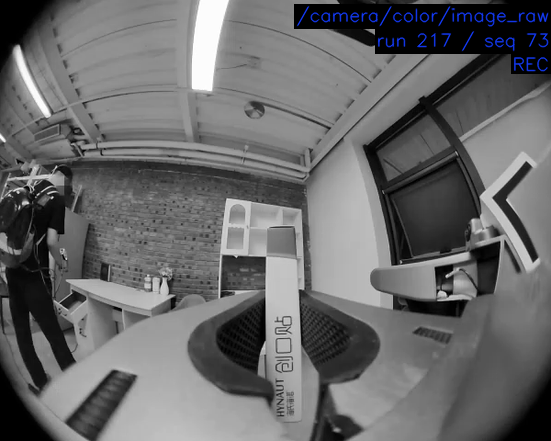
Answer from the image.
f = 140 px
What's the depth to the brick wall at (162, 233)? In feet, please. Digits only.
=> 5.0
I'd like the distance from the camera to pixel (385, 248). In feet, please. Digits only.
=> 3.7
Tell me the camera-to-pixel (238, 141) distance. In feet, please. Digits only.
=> 6.5
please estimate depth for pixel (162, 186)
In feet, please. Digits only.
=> 5.4
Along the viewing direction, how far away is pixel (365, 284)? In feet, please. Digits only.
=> 3.7
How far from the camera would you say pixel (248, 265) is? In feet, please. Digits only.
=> 5.9
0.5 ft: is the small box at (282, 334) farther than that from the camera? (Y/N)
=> N
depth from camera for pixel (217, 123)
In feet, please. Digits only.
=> 5.3
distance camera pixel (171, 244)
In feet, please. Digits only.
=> 5.0
